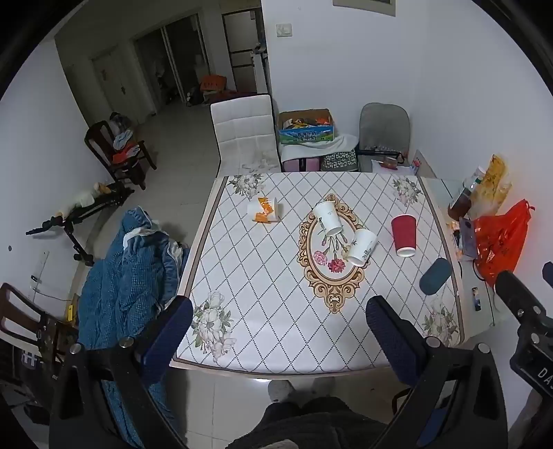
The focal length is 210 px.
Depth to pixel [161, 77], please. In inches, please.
Approx. 117.9 in.
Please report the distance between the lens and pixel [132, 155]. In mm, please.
Approx. 1964 mm.
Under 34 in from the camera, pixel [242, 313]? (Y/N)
Y.
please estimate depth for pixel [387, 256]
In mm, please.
Approx. 564 mm.
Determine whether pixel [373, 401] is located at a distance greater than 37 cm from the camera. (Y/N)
Y.
